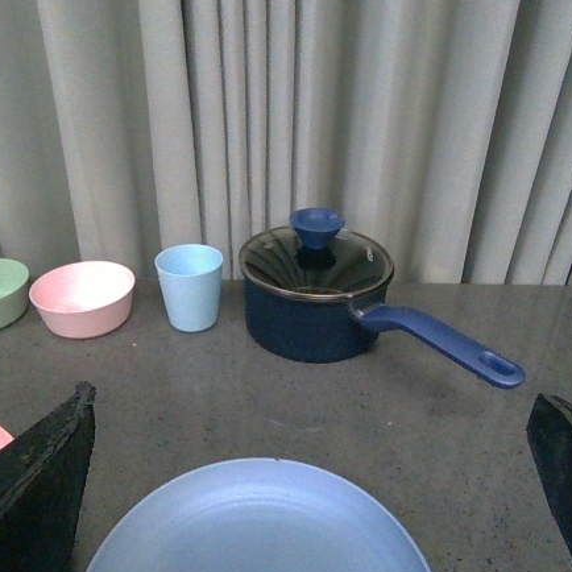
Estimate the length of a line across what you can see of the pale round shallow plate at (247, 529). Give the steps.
Physical size: about 19.8 cm
Edges: (112, 529), (405, 529)
Apparent size = 405 - 112 = 293 px
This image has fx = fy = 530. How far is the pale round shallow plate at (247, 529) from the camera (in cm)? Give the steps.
Depth = focal length * physical size / apparent size = 530 * 19.8 / 293 = 35.8 cm
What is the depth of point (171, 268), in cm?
62.0
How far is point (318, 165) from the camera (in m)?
0.65
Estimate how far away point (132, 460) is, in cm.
44.4
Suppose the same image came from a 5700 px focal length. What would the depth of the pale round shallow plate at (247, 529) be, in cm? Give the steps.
Depth = focal length * physical size / apparent size = 5700 * 19.8 / 293 = 385.2 cm
